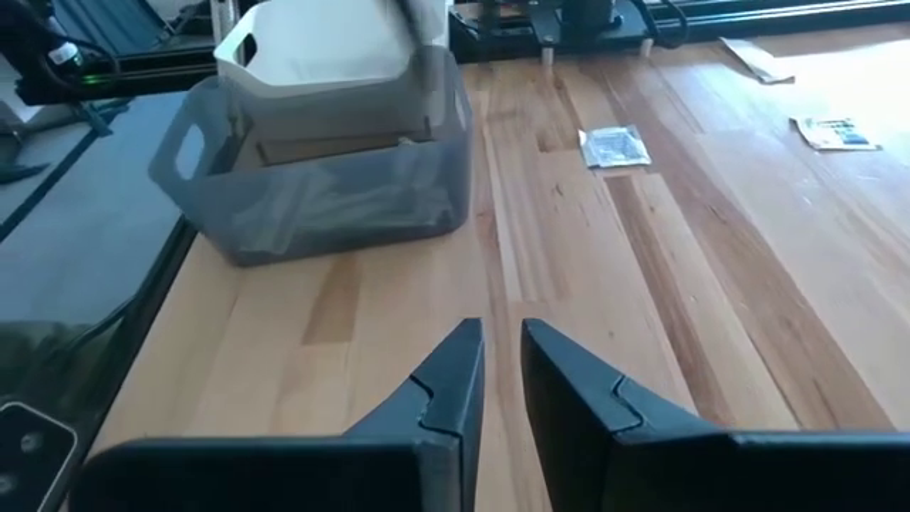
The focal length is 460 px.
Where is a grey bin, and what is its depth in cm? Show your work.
Pixel: (279, 212)
Edges: (155, 181), (470, 139)
Span in pixels = √((470 − 155)² + (181 − 139)²) = 318 px
Physical span ≈ 19.0 cm
Distance from the camera = focal length × physical span ÷ span in pixels = 460 × 19.0 ÷ 318 = 27.5 cm
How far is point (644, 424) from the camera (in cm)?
6.0
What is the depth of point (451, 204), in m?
0.309
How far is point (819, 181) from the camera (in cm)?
33.5
